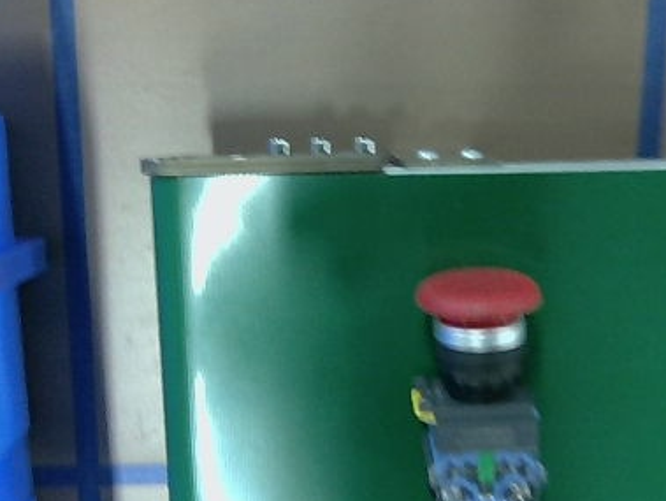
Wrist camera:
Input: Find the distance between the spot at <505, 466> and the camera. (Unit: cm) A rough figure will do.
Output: It's about 27 centimetres away.
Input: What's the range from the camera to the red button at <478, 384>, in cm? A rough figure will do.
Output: 27 centimetres from the camera.
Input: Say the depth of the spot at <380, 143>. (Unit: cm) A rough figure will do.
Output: 34 centimetres or so.
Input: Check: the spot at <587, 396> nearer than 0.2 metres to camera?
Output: no
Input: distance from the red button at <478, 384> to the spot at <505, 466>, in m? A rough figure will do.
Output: My estimate is 0.03 metres.
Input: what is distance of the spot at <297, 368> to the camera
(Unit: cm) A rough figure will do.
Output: About 28 centimetres from the camera.
